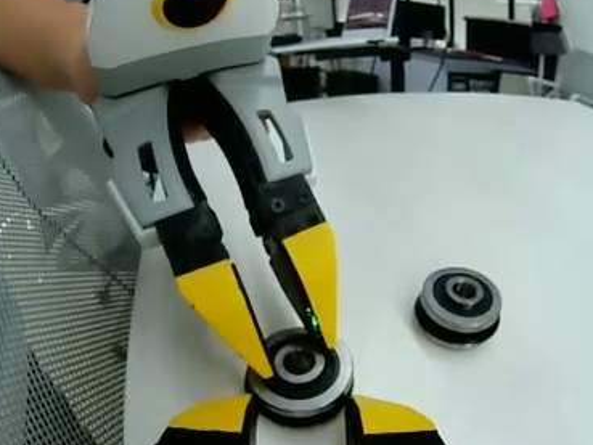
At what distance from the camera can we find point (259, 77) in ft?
0.47

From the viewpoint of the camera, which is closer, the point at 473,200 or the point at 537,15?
the point at 473,200

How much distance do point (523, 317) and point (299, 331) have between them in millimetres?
123

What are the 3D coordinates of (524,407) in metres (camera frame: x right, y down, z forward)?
(0.100, 0.081, 0.107)

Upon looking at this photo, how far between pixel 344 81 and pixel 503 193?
2311mm

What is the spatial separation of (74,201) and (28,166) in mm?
59

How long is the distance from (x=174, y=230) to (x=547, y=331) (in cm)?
18.8

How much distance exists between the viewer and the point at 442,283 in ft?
0.51

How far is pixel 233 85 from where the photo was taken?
138 mm

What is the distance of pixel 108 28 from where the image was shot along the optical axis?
0.285ft

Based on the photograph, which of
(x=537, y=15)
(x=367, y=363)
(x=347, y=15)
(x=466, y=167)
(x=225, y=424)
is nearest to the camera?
(x=225, y=424)

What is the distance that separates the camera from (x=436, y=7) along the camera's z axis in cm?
193.4

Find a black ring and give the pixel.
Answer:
(458,328)

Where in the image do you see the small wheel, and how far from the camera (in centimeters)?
(301, 376), 11.8 centimeters

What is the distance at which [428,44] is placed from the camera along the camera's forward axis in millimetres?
2040

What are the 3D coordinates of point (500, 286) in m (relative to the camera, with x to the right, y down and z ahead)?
(0.121, 0.038, 0.172)

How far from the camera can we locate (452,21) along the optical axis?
2801mm

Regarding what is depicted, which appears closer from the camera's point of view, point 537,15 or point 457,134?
point 457,134

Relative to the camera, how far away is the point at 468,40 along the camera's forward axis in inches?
92.04
